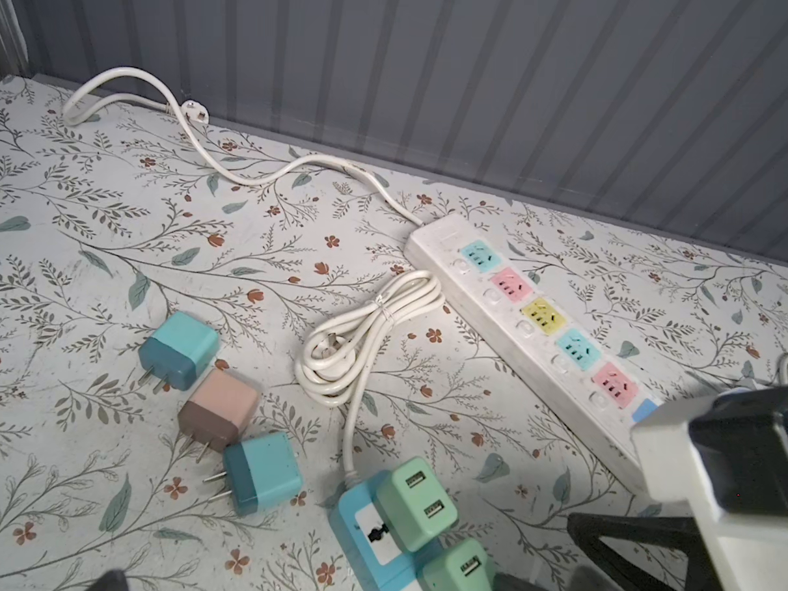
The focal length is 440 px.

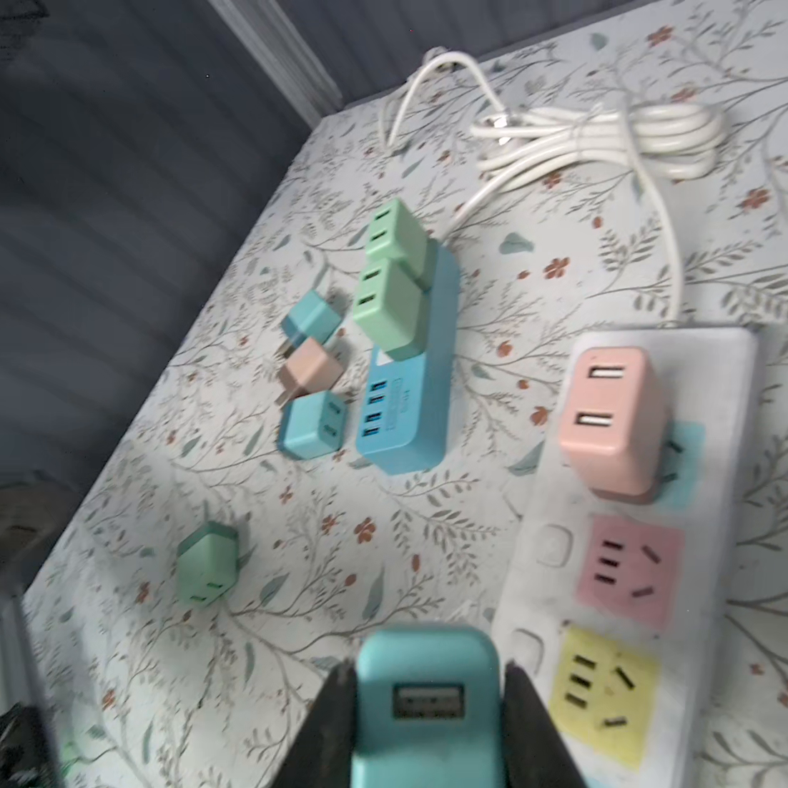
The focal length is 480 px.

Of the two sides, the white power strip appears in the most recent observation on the right.
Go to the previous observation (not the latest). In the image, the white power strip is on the right.
